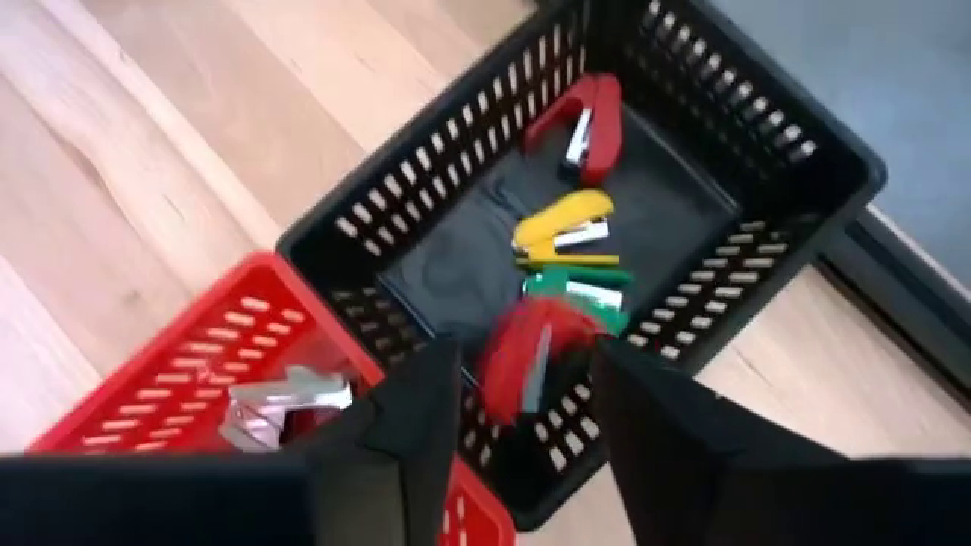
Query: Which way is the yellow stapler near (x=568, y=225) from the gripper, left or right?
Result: right
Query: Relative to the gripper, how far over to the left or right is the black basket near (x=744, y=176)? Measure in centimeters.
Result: 8.9 cm right
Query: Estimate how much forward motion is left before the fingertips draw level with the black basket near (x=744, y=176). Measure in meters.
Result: about 0.092 m
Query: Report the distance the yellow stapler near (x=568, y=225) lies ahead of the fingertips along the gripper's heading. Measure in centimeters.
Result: about 8.5 cm
